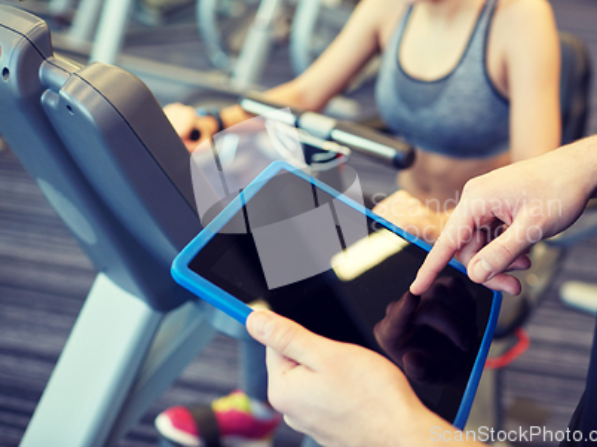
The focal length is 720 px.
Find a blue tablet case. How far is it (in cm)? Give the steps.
Pixel: (245, 311)
Endpoints: (204, 230), (489, 340)
Apparent span = sqrt((489 - 204)^2 + (340 - 230)^2) = 305 px
True span: about 27.1 cm
Distance from the camera = focal length * true span / apparent span = 720 * 27.1 / 305 = 64.0 cm
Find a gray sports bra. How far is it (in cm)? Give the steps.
Pixel: (446, 100)
Endpoints: (382, 61), (508, 135)
Apparent span = sqrt((508 - 382)^2 + (135 - 61)^2) = 146 px
True span: about 23.3 cm
Distance from the camera = focal length * true span / apparent span = 720 * 23.3 / 146 = 114.9 cm
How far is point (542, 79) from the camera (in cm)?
106.5
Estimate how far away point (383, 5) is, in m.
1.256
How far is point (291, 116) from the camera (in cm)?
97.1
